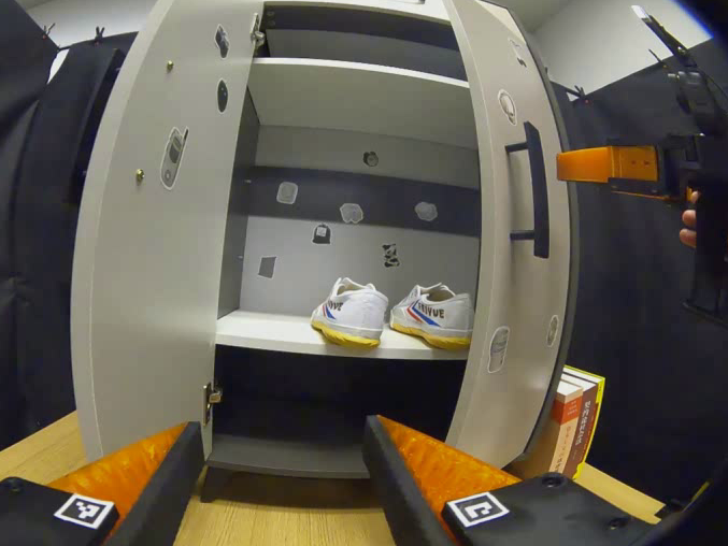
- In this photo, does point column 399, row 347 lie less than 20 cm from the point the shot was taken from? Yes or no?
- no
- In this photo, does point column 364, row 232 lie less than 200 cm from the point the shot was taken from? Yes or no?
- yes
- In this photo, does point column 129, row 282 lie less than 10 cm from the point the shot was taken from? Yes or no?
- no
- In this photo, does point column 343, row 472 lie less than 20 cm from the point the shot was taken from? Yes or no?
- no
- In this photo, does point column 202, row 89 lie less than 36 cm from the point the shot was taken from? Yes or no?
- yes
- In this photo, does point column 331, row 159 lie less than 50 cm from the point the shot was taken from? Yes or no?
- no
